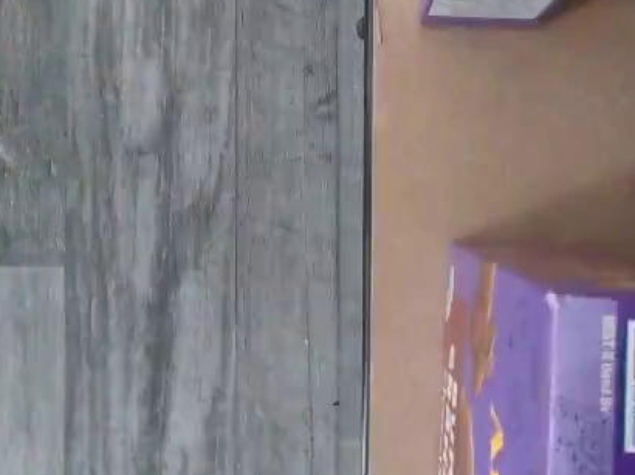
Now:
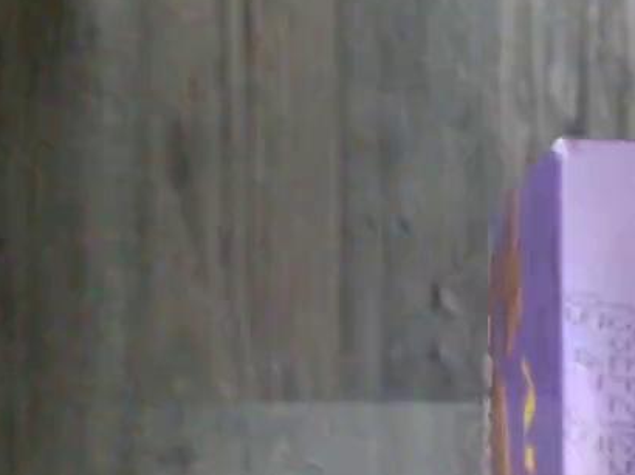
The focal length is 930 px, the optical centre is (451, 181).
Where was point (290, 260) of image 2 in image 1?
out of view
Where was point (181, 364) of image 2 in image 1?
out of view
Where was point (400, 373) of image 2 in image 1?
out of view
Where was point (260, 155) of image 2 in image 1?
out of view
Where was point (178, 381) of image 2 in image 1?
out of view
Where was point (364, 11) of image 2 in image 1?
out of view
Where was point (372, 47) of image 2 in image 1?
out of view
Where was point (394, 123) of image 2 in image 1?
out of view
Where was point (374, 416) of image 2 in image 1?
out of view
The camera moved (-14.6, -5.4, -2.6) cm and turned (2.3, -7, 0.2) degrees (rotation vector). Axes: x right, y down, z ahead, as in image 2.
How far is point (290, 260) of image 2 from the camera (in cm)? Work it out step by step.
Match in image 1: out of view, so can't triangulate
Depth ~ 47.7 cm
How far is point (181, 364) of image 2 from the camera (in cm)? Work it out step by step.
Match in image 1: out of view, so can't triangulate
Depth ~ 47.6 cm
